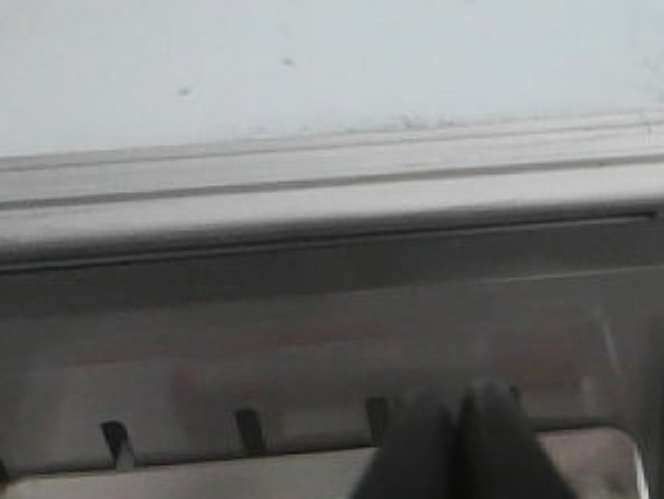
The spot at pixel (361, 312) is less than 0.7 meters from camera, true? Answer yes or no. Yes.
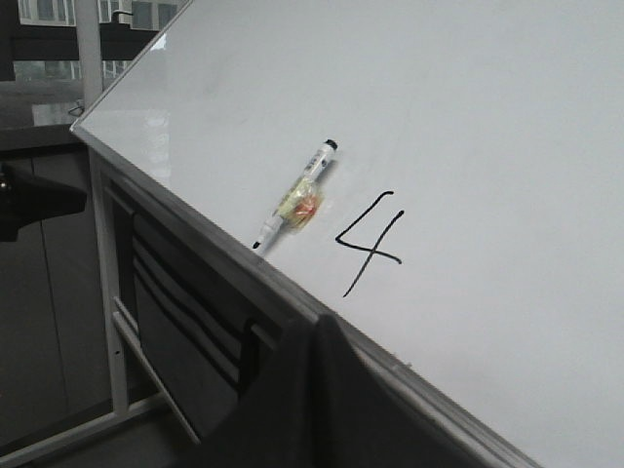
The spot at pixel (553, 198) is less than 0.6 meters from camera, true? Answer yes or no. Yes.
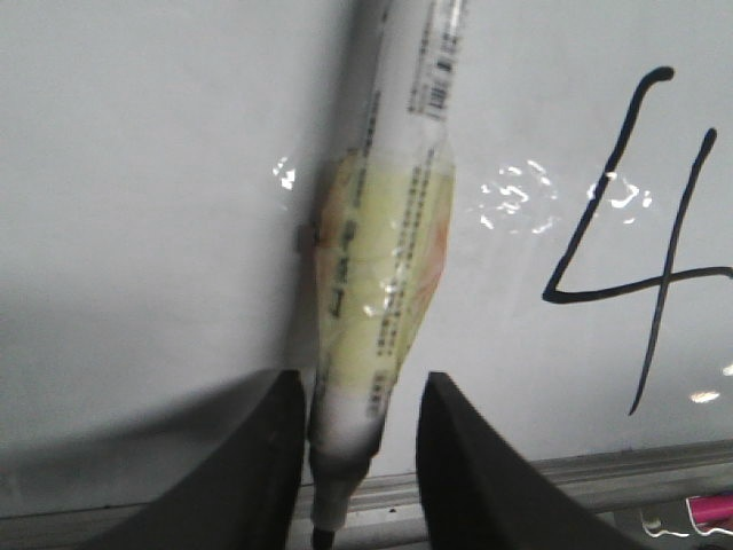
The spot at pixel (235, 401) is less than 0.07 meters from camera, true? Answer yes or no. No.
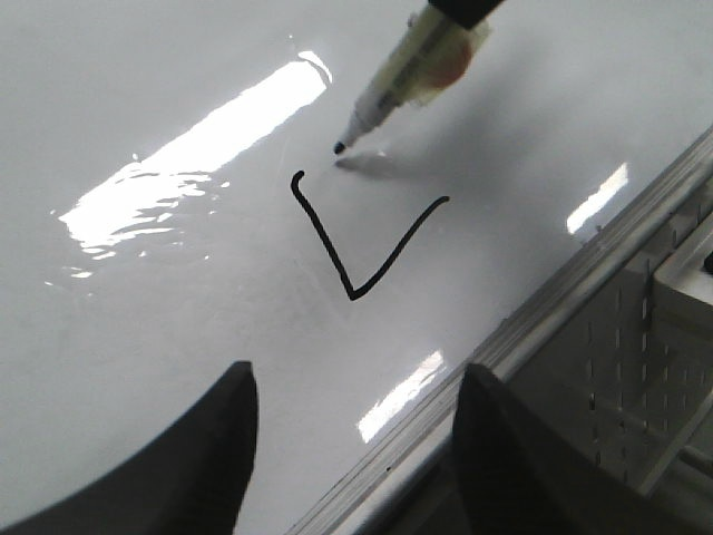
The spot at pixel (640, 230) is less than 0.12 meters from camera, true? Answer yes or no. No.
